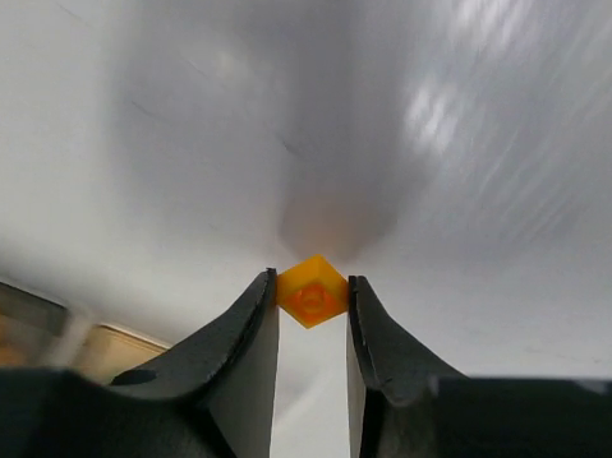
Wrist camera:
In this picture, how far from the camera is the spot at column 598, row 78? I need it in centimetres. The estimated depth of the spot at column 598, row 78 from the camera is 12.6 cm.
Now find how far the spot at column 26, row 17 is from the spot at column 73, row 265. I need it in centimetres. A straight line from the spot at column 73, row 265 to the spot at column 26, row 17 would be 8.5 cm long.
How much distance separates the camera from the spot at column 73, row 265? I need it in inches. Seen from the camera, the spot at column 73, row 265 lies at a depth of 7.2 in.
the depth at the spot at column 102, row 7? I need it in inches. From the lens, the spot at column 102, row 7 is about 5.1 in away.
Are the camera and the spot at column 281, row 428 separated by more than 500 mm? no
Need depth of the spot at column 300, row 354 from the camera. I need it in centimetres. The spot at column 300, row 354 has a depth from the camera of 19.8 cm.
